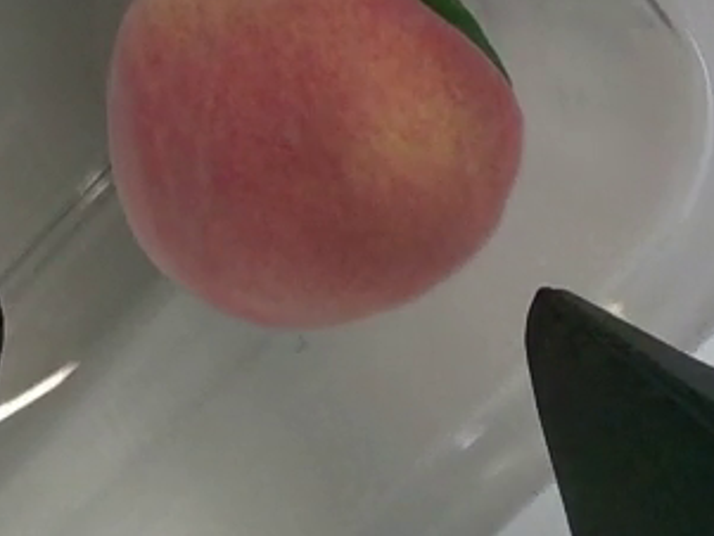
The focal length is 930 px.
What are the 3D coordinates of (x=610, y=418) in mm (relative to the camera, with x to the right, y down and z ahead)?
(31, 18, 119)

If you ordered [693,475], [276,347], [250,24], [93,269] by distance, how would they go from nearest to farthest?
1. [693,475]
2. [250,24]
3. [93,269]
4. [276,347]

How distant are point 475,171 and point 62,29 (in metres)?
0.098

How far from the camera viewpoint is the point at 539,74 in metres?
0.225

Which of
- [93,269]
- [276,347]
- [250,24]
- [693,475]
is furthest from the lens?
[276,347]

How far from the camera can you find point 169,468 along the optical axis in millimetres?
249

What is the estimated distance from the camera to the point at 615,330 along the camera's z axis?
12.6 centimetres

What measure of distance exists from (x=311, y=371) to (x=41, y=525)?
8.3 centimetres

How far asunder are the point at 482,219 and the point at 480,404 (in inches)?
4.61

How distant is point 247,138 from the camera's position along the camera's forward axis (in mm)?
144

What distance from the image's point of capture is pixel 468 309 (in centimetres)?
25.2

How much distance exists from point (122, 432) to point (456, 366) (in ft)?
0.299

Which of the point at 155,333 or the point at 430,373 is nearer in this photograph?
the point at 155,333

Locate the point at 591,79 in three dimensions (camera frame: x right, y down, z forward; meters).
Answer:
(0.057, -0.046, 0.230)

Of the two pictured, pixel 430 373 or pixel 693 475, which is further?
pixel 430 373

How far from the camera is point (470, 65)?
0.148 meters

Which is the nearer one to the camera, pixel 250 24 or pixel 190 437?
pixel 250 24

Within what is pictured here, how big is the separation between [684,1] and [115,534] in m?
0.201

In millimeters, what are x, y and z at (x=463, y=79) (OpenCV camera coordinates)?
(16, -30, 146)

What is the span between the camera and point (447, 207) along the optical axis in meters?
0.152

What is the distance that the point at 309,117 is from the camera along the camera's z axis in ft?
0.463

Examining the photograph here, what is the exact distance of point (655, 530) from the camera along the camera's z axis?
0.354 feet

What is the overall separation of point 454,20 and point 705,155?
12.6cm
